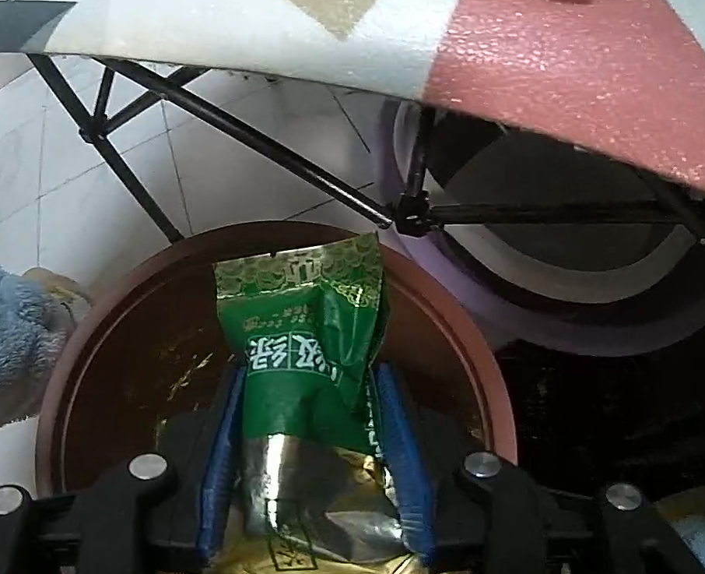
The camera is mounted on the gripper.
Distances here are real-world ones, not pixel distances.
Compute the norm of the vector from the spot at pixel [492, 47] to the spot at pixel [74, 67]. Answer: 1245 mm or so.
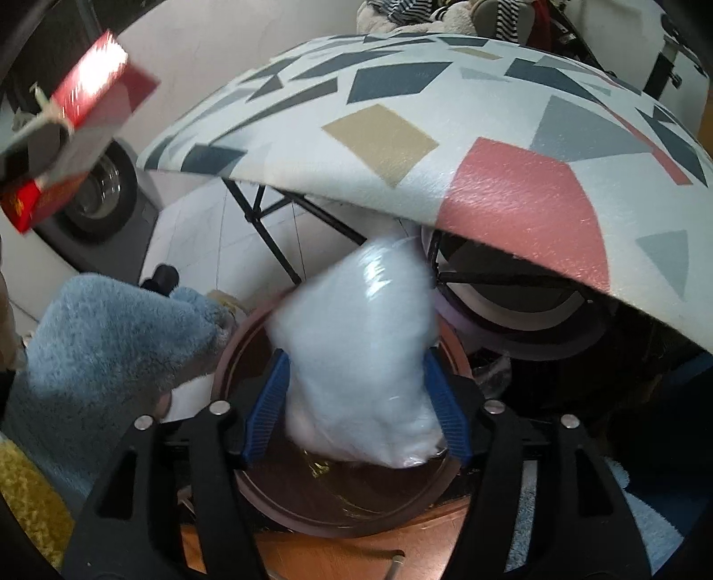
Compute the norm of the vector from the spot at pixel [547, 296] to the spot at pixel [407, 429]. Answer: 380 mm or so.
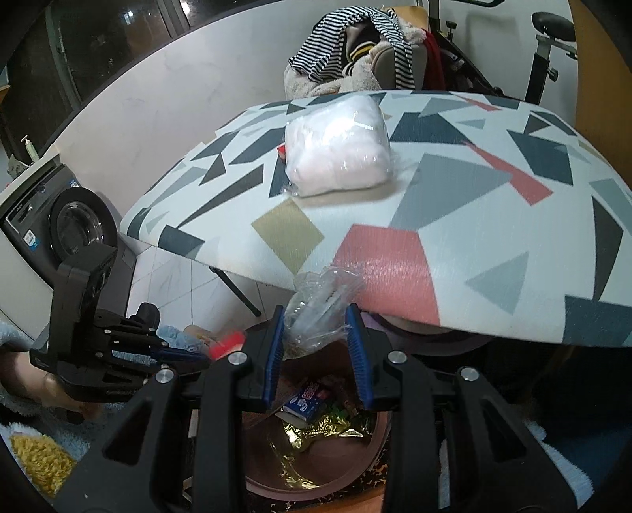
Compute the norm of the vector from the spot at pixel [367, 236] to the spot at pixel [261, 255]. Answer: 93 mm or so.
